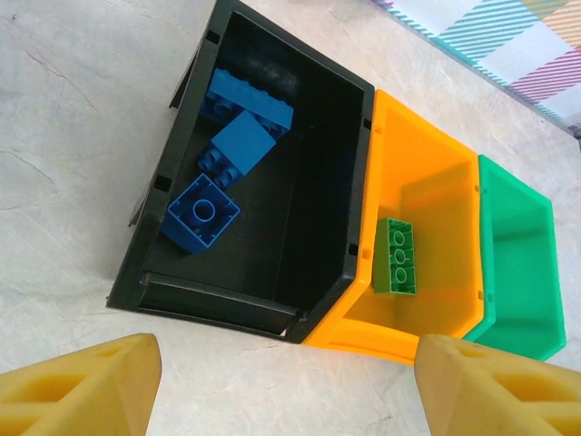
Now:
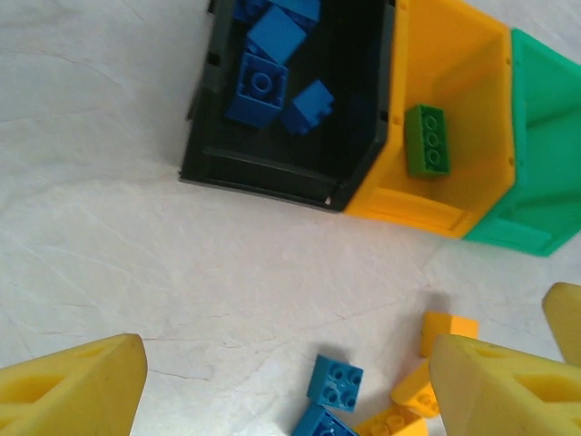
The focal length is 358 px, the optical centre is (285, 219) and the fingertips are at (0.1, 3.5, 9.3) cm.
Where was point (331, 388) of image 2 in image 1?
out of view
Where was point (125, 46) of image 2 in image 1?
[68, 137]
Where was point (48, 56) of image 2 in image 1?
out of view
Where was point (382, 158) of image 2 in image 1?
[349, 294]
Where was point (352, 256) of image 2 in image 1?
[307, 386]
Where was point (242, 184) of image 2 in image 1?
[185, 314]
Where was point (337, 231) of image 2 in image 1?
[292, 356]
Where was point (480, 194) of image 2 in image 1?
[448, 326]
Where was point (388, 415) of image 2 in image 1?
out of view
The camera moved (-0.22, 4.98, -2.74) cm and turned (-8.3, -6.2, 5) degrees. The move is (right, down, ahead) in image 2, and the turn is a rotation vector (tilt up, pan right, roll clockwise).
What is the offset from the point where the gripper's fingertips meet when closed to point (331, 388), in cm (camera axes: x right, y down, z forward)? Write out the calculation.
In image 1: out of view, so can't triangulate
Depth by eye ≈ 25.6 cm
Right of the camera ≈ 3.4 cm
Down from the camera ≈ 12.2 cm
Offset = (right, down, depth) - fingertips = (3.4, 12.2, 25.6) - (0.1, 3.5, 9.3) = (3.3, 8.7, 16.3) cm
Between the fingers? no
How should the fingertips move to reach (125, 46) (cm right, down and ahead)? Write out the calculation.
In image 1: (68, 137)
Lens distortion: small
With the camera's turn undone = (68, 137) rotated by (8.3, 6.2, -5) degrees = (102, 104)
Disparity in y = 104 - 46 = 58 px
Pixels from centre = 104 - 219 = -115 px
Depth = (focal length × move down - pixels from centre × move ahead) / disparity = (358 × 4.98 - (-115) × (-2.74)) / 58 = (1782.84 - 315.1) / 58 = 1467.74 / 58 = 25.3 cm
Right of the camera ≈ -11.4 cm
Down from the camera ≈ -12.3 cm
Offset = (right, down, depth) - fingertips = (-11.4, -12.3, 25.3) - (0.1, 3.5, 9.3) = (-11.5, -15.8, 16.0) cm
Between the fingers? no
